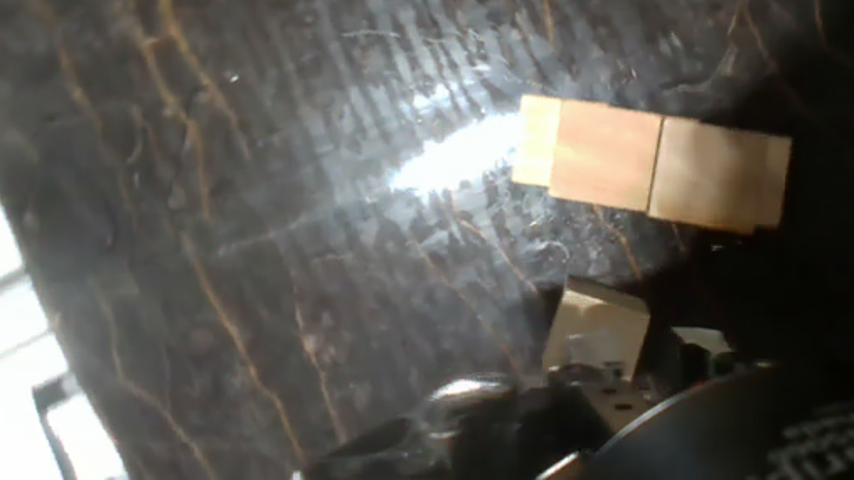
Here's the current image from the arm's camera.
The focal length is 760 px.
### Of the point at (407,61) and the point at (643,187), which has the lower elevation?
the point at (407,61)

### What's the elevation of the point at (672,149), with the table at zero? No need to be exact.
57mm

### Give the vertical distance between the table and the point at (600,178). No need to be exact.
58mm

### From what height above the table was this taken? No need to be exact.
285mm

